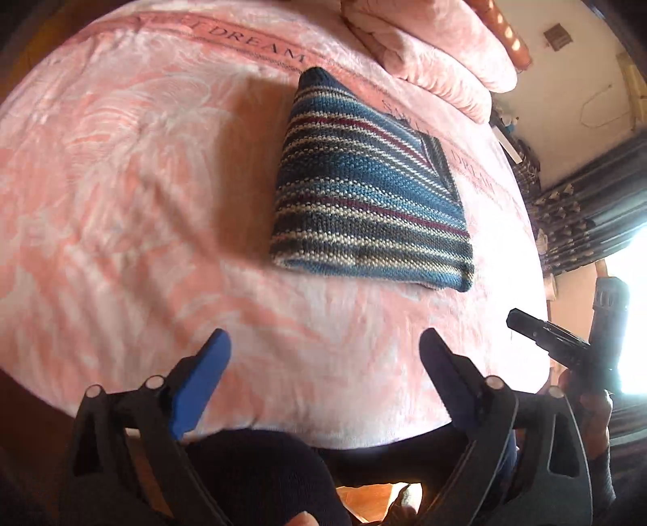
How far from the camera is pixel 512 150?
1.299m

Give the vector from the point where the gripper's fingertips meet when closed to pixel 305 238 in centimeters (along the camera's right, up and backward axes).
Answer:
(-1.4, 5.5, -5.4)

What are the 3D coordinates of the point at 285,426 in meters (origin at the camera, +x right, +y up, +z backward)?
(-0.031, -0.129, -0.168)

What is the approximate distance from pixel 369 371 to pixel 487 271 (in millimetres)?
328

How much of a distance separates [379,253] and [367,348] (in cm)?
9.1

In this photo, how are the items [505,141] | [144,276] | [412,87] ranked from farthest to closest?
[505,141] → [412,87] → [144,276]

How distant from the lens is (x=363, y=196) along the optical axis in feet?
0.674

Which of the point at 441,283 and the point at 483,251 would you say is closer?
the point at 441,283

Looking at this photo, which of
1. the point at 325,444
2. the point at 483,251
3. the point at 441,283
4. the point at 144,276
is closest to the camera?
the point at 144,276

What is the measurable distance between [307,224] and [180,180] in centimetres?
12.5

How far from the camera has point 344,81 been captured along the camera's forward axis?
14.13 inches

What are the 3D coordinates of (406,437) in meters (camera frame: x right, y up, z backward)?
(0.093, -0.195, -0.222)

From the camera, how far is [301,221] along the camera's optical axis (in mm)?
186

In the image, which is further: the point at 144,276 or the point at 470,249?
the point at 470,249

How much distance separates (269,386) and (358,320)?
0.341 ft

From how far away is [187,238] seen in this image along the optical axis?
0.587 feet

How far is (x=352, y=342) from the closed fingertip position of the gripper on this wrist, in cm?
10.0

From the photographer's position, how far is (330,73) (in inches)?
13.88

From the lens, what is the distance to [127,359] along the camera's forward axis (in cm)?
12.9

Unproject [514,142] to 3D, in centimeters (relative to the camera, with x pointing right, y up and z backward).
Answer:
(146.9, 95.7, -132.8)

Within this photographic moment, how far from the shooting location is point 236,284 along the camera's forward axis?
0.188 meters

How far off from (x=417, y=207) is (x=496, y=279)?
312 mm

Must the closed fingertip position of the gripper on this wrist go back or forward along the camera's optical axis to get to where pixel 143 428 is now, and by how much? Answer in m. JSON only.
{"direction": "back", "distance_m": 0.086}

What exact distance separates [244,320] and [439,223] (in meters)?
0.222

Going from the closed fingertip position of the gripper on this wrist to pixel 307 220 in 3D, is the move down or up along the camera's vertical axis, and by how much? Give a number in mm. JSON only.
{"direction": "up", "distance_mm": 69}

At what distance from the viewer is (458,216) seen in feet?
0.928

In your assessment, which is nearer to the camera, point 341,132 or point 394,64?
point 341,132
